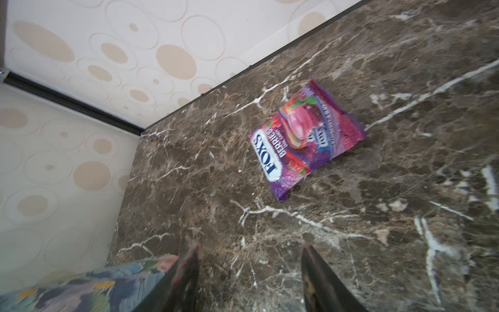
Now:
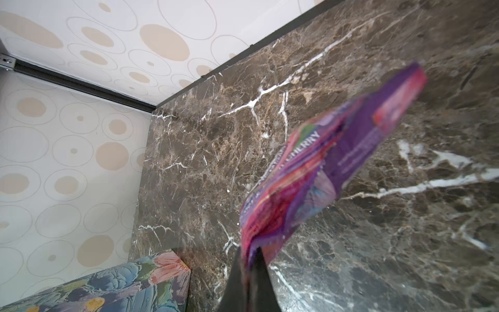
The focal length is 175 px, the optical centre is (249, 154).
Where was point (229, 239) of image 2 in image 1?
[245, 210]
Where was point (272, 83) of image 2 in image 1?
[274, 83]
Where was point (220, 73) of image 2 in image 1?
[224, 86]
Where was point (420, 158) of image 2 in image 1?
[385, 101]
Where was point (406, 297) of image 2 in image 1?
[398, 184]
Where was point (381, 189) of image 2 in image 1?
[366, 125]
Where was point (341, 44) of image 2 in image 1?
[322, 52]
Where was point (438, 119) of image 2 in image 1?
[389, 79]
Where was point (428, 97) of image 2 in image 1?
[381, 69]
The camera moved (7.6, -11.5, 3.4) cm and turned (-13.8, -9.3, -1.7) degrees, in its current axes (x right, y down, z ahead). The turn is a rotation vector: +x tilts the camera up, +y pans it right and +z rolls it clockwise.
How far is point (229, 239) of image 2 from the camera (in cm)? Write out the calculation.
Match in image 1: (245, 210)
Lens distortion: small, but non-square pixels can throw off triangulation
Depth ≈ 29.2 cm
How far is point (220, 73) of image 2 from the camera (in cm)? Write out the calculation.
Match in image 1: (224, 86)
Lens distortion: small, but non-square pixels can throw off triangulation
Depth ≈ 39.5 cm
